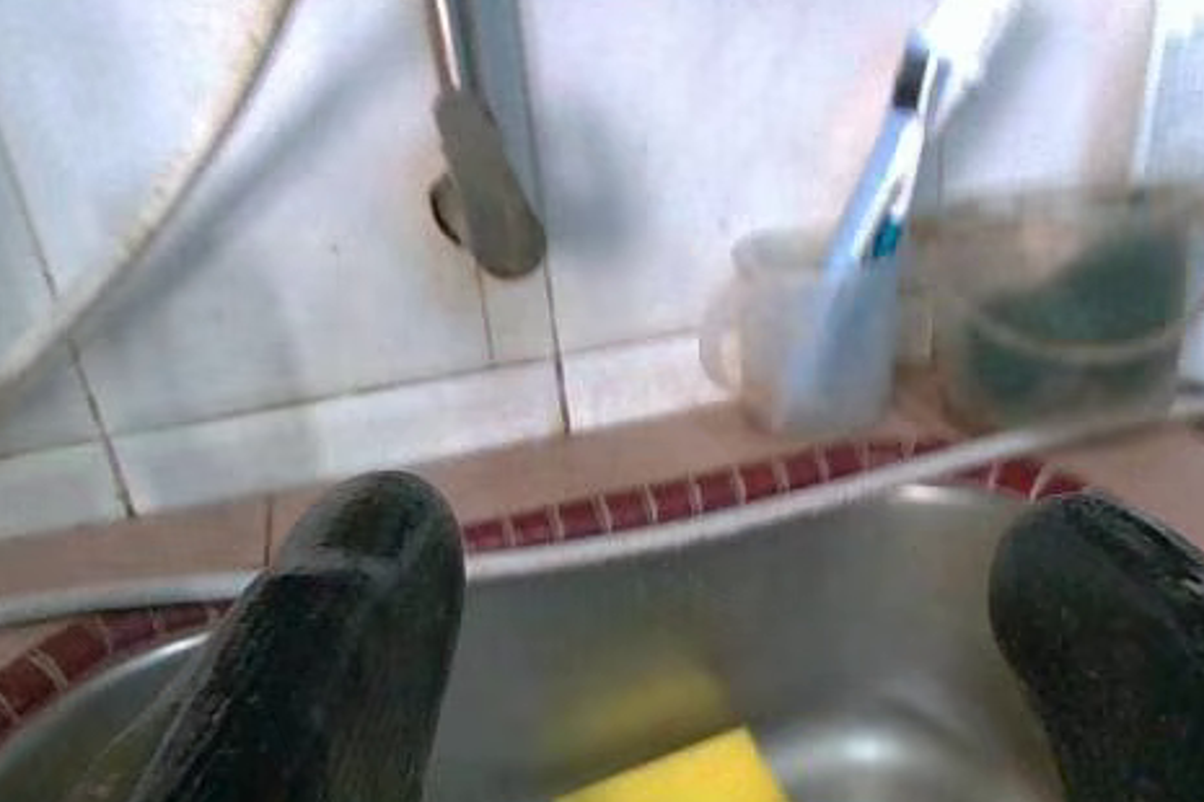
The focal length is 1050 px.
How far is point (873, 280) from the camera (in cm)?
42.7
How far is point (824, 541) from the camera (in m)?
0.436
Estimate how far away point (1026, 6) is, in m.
0.467
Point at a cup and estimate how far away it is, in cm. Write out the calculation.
Location: (798, 340)
Endpoints: (788, 433), (810, 232)
Span in pixels = sqrt((810 - 788)^2 + (433 - 232)^2) = 202 px
Actual span: about 8.7 cm
Distance = focal length * actual span / span in pixels = 1050 * 8.7 / 202 = 45.2 cm
